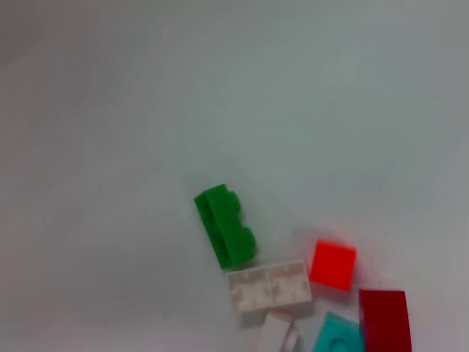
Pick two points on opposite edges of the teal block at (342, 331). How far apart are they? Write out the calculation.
Real span: about 1.5 cm
Edge pixels: (319, 331), (360, 331)
Span in pixels = 360 - 319 = 41 px
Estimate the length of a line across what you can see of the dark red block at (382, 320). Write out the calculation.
Real span: about 1.7 cm
Edge pixels: (360, 320), (408, 320)
Span in pixels = 408 - 360 = 48 px
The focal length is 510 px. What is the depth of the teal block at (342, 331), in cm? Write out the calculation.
Depth = focal length * real span / span in pixels = 510 * 1.5 / 41 = 18.7 cm
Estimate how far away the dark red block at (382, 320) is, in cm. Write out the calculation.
Depth = focal length * real span / span in pixels = 510 * 1.7 / 48 = 18.1 cm
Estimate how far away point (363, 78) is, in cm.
20.4
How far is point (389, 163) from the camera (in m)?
0.202
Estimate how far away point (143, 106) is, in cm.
21.7
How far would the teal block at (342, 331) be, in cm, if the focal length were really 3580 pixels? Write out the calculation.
Depth = focal length * real span / span in pixels = 3580 * 1.5 / 41 = 131.0 cm
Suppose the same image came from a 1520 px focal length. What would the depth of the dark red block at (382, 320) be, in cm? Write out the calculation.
Depth = focal length * real span / span in pixels = 1520 * 1.7 / 48 = 53.8 cm
